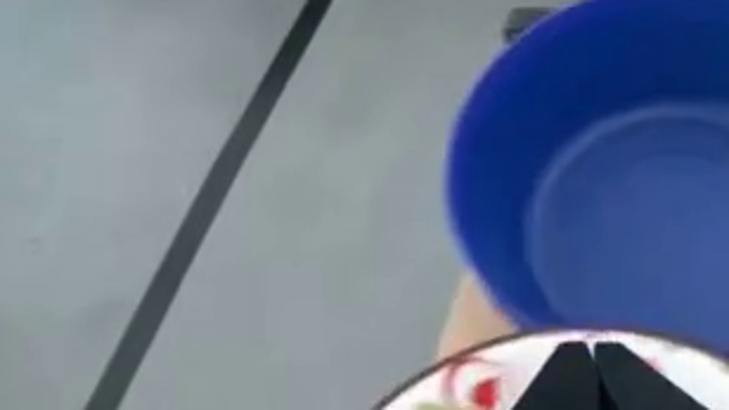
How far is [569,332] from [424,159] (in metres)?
1.439

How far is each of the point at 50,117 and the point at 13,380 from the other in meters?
0.693

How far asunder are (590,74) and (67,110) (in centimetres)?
201.7

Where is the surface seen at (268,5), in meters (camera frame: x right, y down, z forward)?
(-0.223, -0.492, 2.030)

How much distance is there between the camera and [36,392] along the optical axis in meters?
1.649

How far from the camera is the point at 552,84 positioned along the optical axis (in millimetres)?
229

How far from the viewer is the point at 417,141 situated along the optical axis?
162.7cm

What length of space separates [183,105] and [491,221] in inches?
70.73

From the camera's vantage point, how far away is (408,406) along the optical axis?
16.0 centimetres

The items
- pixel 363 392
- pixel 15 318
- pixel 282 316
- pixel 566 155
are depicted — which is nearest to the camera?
pixel 566 155

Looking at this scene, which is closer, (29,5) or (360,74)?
(360,74)

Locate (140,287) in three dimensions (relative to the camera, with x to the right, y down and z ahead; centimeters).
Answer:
(-44.5, 17.3, 169.3)

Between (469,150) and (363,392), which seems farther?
(363,392)

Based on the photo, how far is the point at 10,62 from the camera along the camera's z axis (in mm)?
2270

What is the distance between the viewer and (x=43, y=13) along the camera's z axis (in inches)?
92.18

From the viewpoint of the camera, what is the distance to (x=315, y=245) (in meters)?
1.580

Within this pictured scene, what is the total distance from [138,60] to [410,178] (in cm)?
87.7

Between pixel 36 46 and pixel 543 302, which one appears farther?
pixel 36 46

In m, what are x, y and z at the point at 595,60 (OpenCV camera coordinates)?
(0.071, -0.045, 0.229)

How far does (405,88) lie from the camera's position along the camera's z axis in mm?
1717

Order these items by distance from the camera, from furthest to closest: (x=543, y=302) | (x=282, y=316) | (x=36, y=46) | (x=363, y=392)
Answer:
(x=36, y=46) → (x=282, y=316) → (x=363, y=392) → (x=543, y=302)

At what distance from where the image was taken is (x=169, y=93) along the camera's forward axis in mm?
1986

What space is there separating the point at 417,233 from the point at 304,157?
13.71 inches
